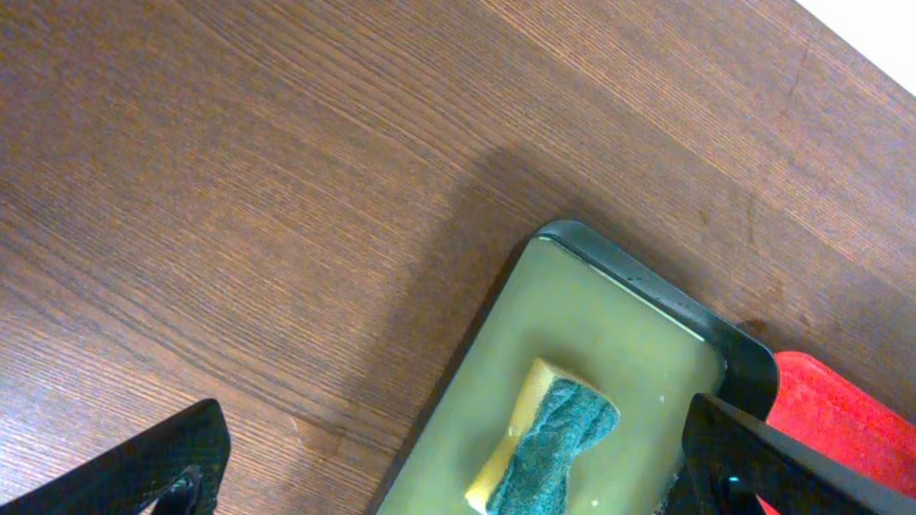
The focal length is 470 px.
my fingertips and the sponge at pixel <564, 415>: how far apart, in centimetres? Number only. 19.3
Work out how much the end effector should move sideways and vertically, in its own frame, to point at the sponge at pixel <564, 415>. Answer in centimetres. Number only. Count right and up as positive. [6.2, -12.8]
